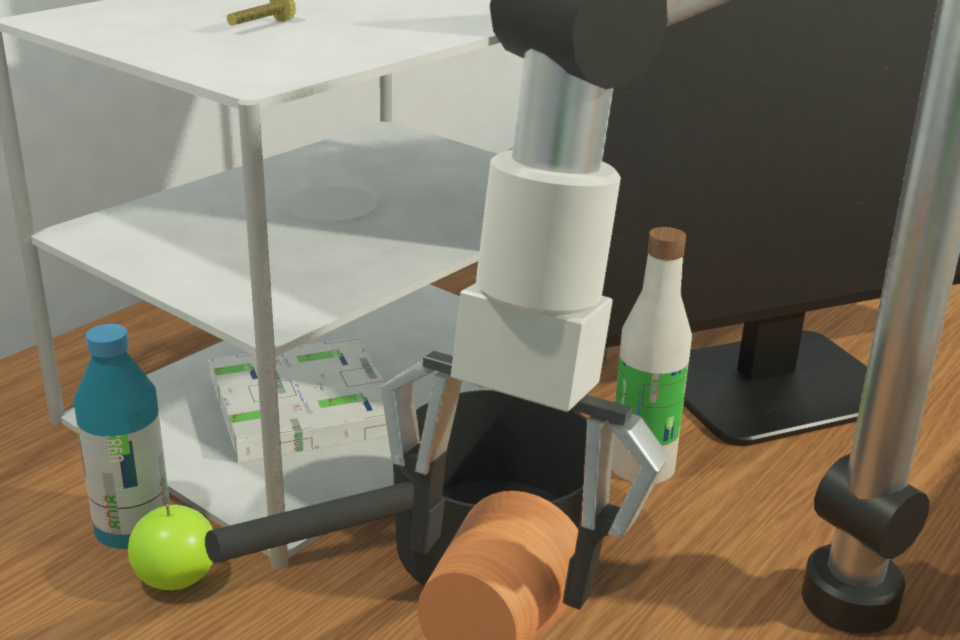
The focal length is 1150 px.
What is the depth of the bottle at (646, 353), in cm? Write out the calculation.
True span ≈ 5.8 cm
Opposite edges: (620, 350), (688, 358)
Span in pixels = √((688 − 620)² + (358 − 350)²) = 68 px
Distance = focal length × true span / span in pixels = 1150 × 5.8 / 68 = 98.1 cm
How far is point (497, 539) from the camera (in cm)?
61.6
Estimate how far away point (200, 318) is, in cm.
88.2
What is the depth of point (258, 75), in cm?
80.7
